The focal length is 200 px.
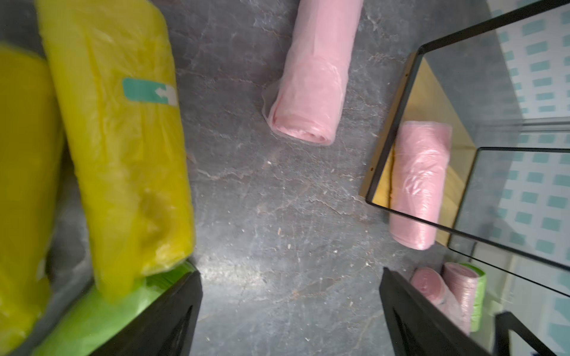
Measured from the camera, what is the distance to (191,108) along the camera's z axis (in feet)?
0.48

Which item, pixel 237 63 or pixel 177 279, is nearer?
pixel 177 279

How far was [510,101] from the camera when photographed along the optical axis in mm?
518

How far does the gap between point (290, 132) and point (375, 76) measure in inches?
5.64

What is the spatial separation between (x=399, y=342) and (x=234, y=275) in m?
0.14

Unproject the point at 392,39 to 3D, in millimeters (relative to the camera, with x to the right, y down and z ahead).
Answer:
(132, -158, 251)

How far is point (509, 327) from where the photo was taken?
0.705 feet

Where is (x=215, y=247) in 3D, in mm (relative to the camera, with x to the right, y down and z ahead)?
(-62, 60, 170)

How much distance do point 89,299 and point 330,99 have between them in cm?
18.9

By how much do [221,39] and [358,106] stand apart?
16.0 centimetres

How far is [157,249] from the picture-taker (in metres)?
0.11

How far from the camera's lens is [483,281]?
424 millimetres

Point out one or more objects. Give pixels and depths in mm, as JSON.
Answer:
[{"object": "loose pink roll", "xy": [311, 92], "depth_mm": 148}]

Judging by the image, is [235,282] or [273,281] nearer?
[235,282]

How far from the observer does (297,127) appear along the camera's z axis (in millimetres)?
152

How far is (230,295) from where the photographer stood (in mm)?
182

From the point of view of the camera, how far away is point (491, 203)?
0.54 meters
